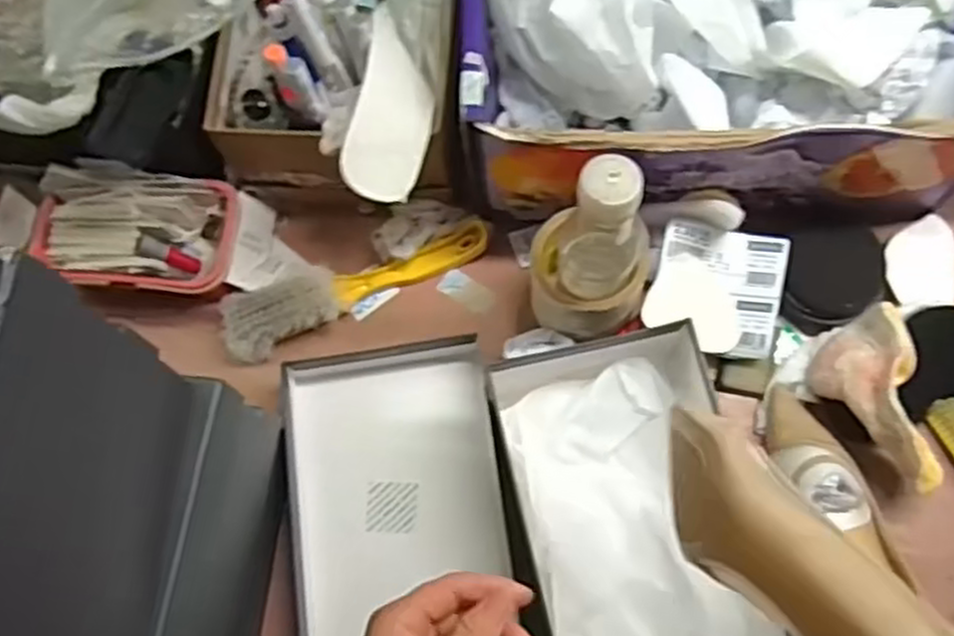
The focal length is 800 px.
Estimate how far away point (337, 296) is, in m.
0.66
